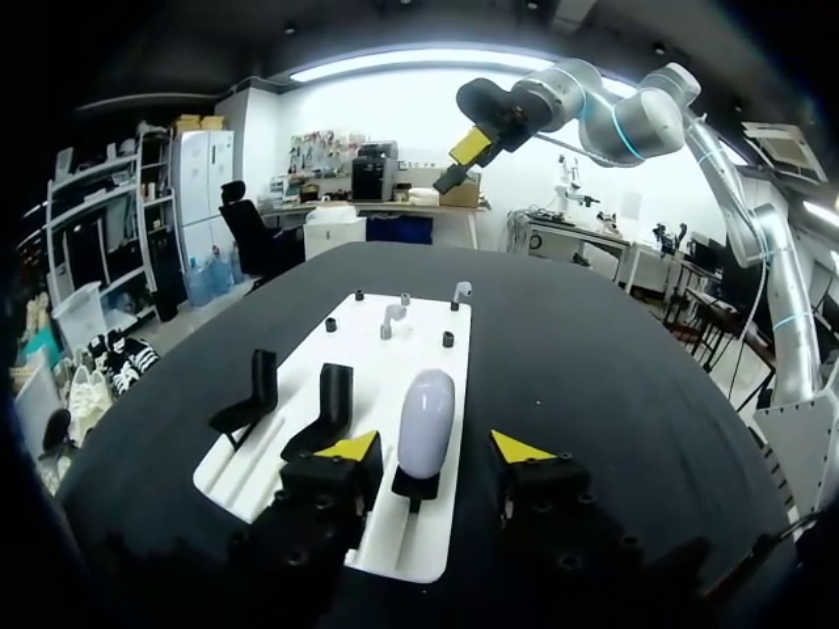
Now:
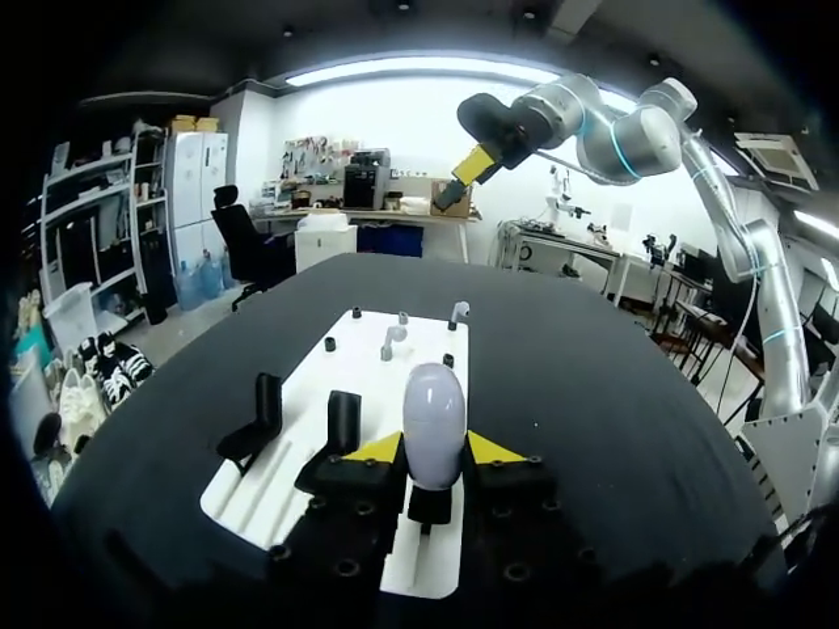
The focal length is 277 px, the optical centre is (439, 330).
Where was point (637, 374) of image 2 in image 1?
[645, 356]
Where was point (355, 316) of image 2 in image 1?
[358, 299]
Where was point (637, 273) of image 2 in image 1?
[648, 262]
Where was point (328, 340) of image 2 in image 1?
[329, 320]
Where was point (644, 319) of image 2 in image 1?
[655, 308]
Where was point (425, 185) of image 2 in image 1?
[433, 176]
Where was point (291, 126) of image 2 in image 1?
[297, 122]
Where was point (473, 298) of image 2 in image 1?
[476, 278]
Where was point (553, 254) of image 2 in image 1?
[564, 243]
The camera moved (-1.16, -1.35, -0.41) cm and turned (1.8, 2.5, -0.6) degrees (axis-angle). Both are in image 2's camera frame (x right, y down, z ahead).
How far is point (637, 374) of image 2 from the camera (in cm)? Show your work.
Match in image 1: (645, 356)
Lens distortion: too large to triangulate
Depth by eye ≈ 29.4 cm
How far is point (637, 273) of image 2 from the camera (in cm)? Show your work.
Match in image 1: (648, 262)
Lens distortion: too large to triangulate
Depth by eye ≈ 274.0 cm
